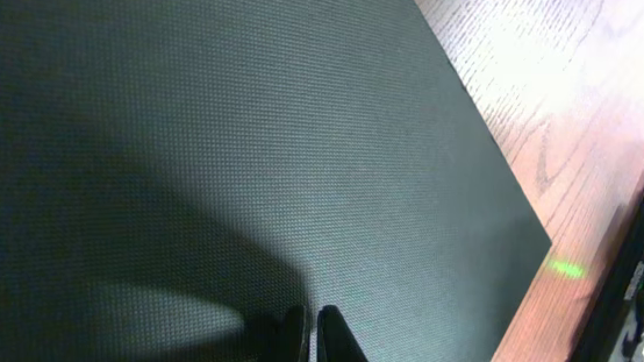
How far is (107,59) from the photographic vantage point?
0.076m

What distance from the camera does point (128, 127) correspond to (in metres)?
0.079

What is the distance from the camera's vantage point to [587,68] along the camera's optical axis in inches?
13.52

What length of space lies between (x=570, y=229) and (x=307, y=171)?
1.110 ft

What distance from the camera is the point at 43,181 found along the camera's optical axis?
71mm

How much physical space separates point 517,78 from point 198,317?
287 millimetres

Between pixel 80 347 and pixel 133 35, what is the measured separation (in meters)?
0.067

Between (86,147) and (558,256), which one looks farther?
(558,256)

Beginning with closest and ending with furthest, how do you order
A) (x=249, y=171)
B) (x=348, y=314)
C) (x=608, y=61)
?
(x=249, y=171) → (x=348, y=314) → (x=608, y=61)

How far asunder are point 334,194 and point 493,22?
0.226 m

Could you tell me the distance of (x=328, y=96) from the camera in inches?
4.20

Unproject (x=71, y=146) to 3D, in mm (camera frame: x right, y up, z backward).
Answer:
(-50, 7, -73)

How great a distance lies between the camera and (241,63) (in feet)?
0.302

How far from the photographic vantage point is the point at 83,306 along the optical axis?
3.02 inches

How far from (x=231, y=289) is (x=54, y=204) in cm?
4.4

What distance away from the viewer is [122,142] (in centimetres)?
7.8

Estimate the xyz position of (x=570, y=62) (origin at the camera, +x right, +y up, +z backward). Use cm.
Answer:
(21.1, 10.1, -32.7)

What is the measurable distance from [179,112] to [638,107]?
493 millimetres

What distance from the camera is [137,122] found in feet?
0.262

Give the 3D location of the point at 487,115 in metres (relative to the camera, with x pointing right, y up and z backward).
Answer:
(0.117, 0.046, -0.271)

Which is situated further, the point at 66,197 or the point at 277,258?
the point at 277,258

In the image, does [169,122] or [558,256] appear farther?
[558,256]

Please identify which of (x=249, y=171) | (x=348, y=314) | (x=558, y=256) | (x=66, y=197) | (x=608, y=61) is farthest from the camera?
(x=608, y=61)
